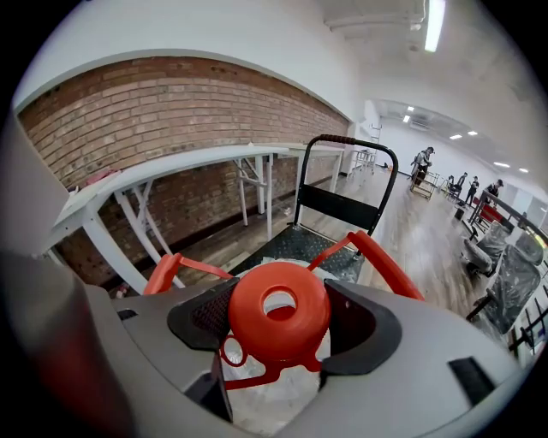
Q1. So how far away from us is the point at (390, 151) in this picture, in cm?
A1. Roughly 45.5 cm.

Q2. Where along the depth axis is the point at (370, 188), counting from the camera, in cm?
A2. Roughly 256.0 cm.

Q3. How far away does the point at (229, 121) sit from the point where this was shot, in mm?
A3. Roughly 852 mm.

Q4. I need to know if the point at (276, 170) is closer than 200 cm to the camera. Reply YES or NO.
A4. YES.

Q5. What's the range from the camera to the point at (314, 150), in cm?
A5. Roughly 84.3 cm.

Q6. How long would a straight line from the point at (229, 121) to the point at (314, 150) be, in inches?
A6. Roughly 27.9 in.

